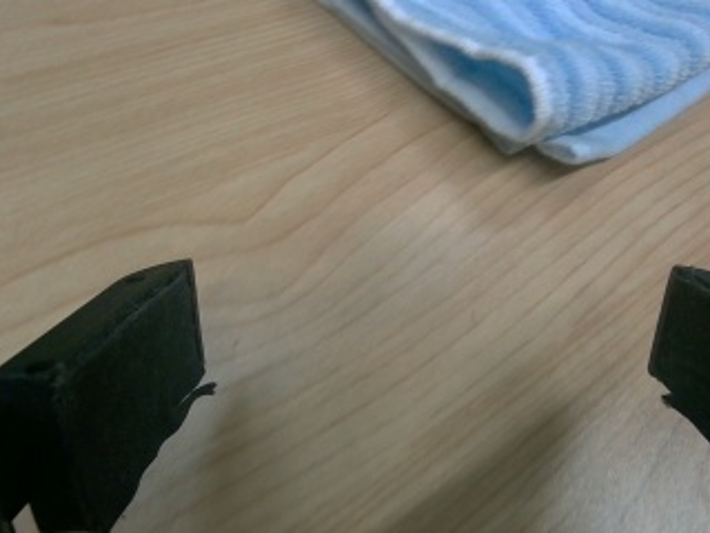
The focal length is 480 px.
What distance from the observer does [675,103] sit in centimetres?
15.7

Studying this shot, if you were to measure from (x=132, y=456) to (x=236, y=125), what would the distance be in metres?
0.110

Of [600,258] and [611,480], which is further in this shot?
[600,258]

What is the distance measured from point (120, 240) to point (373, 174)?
73 millimetres

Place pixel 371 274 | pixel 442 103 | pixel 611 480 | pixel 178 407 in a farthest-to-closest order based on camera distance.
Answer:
pixel 442 103, pixel 371 274, pixel 611 480, pixel 178 407

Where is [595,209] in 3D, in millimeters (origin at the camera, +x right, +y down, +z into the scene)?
(73, -17, 141)

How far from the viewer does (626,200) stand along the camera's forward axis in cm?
14.3

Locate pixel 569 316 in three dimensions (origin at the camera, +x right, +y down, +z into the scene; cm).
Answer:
(5.7, 1.3, 12.4)

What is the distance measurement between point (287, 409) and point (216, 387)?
0.018 meters

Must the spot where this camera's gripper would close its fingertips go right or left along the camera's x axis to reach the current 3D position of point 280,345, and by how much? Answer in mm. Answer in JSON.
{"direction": "left", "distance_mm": 34}

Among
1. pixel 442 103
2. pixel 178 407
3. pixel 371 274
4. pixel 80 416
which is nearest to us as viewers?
pixel 80 416

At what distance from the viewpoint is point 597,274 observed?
130mm

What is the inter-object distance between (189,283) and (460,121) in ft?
0.357

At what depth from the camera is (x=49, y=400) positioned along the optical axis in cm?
5.8

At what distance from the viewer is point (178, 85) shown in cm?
16.3

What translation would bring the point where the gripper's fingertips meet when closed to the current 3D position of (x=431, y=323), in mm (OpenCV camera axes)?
(4, 7, 10)

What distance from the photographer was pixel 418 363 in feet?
0.386

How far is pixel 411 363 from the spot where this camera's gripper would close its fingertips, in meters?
0.017

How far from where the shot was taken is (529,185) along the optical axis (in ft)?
0.477

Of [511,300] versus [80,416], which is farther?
[511,300]

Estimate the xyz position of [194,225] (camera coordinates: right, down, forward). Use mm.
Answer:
(-44, -11, 136)

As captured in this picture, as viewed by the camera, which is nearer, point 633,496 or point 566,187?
point 633,496

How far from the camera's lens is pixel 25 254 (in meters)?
0.131

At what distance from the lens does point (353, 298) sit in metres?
0.126

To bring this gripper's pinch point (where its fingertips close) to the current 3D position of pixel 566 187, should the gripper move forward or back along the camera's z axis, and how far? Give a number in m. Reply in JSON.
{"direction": "forward", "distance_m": 0.032}

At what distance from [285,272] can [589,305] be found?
0.082 m

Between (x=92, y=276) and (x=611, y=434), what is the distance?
0.442 feet
